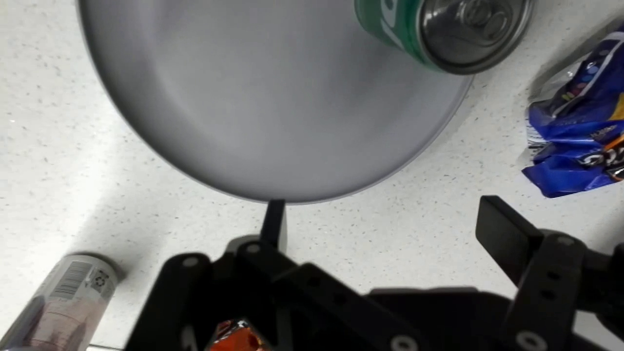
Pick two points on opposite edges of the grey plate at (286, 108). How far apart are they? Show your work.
Actual size ~ 25.0 cm
Opposite edges: (113, 101), (460, 101)
Apparent size = 460 - 113 = 347 px
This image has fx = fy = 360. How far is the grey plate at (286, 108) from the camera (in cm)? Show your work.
Distance = focal length * actual size / apparent size = 360 * 25.0 / 347 = 25.9 cm
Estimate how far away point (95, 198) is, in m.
0.30
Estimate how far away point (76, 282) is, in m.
0.30
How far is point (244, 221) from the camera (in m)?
0.33
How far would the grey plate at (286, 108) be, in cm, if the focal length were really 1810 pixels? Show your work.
Distance = focal length * actual size / apparent size = 1810 * 25.0 / 347 = 130.4 cm
